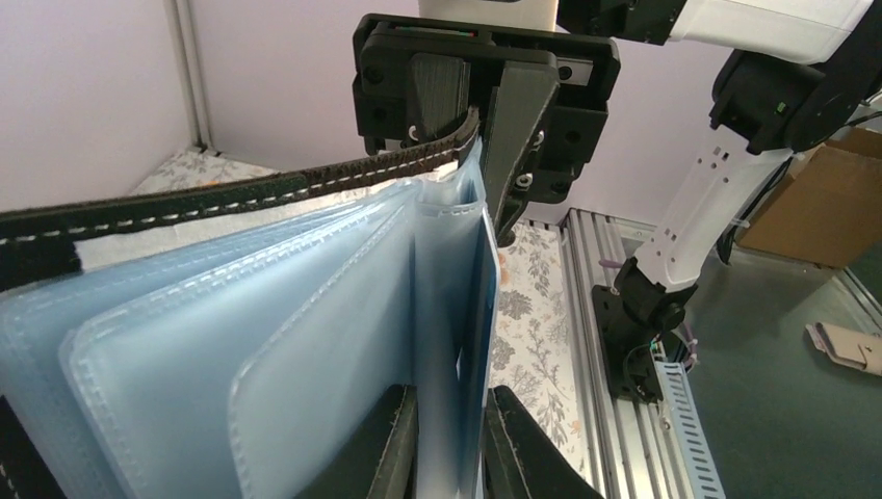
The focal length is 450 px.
The left/right gap between the gripper fingers and the card holder near (x=154, y=356) measures 3.9 cm to the left.
For the fingers to point right at the card holder near (x=154, y=356), the wrist-cam view says move up.
